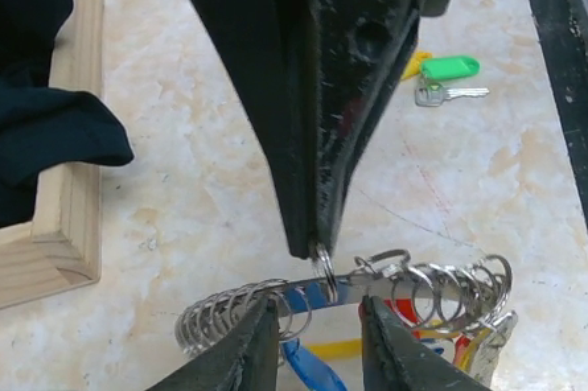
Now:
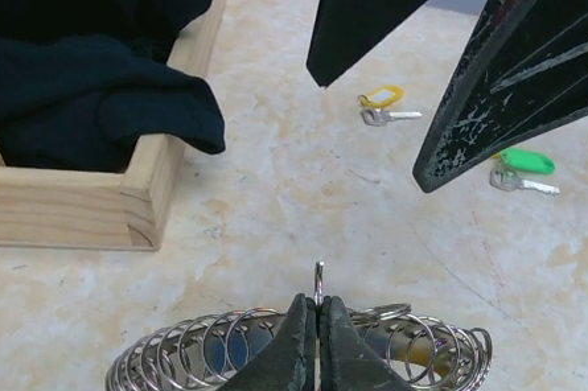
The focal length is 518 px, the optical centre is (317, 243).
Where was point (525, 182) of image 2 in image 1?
[451, 92]
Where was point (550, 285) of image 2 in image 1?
[496, 197]
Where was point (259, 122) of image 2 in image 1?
[168, 110]
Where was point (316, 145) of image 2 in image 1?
[231, 118]
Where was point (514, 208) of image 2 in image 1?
[445, 123]
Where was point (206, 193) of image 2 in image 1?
[132, 204]
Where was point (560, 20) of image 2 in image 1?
moved
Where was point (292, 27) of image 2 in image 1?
out of view
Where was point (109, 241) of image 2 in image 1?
[46, 287]
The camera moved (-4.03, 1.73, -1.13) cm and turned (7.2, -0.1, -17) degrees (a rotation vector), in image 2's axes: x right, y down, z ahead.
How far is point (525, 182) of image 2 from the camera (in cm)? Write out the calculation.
Match in image 1: (451, 92)
Lens distortion: small
Corrected for the turn = (451, 92) rotated by (-7.2, 0.1, 17) degrees = (477, 204)
Parallax in x = 477 - 525 = -48 px
Pixels from centre = 477 - 317 = 160 px
Depth = (focal length * move right - pixels from centre * move ahead) / parallax = (518 * (-4.03) - 160 * (-1.13)) / (-48) = (-2087.54 - (-180.8)) / (-48) = -1906.74 / (-48) = 39.7 cm
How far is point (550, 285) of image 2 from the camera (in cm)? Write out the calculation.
Match in image 1: (496, 197)
Lens distortion: small
Corrected for the turn = (496, 197) rotated by (-7.2, 0.1, 17) degrees = (494, 316)
Parallax in x = 494 - 550 = -56 px
Pixels from centre = 494 - 317 = 177 px
Depth = (focal length * move right - pixels from centre * move ahead) / parallax = (518 * (-4.03) - 177 * (-1.13)) / (-56) = (-2087.54 - (-200.01)) / (-56) = -1887.53 / (-56) = 33.7 cm
